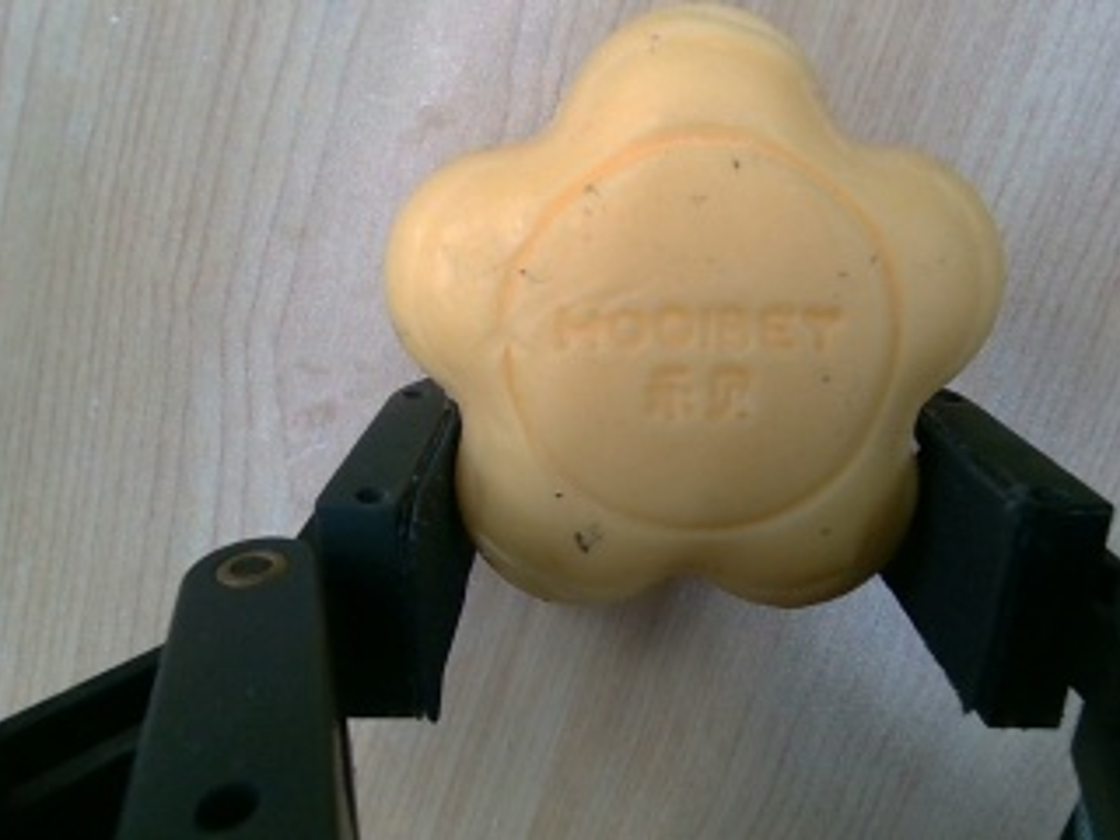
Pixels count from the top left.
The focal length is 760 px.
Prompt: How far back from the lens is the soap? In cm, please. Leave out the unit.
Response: 6.3

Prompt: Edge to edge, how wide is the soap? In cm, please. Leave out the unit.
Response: 5.4

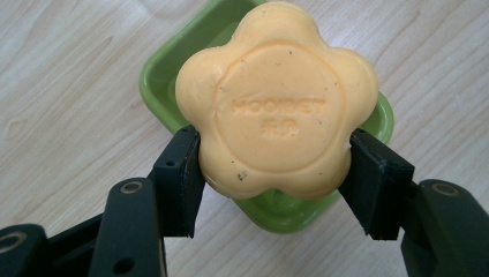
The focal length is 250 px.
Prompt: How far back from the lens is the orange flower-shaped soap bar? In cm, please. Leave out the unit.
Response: 6.3

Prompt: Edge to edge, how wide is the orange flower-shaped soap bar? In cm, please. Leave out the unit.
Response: 5.4

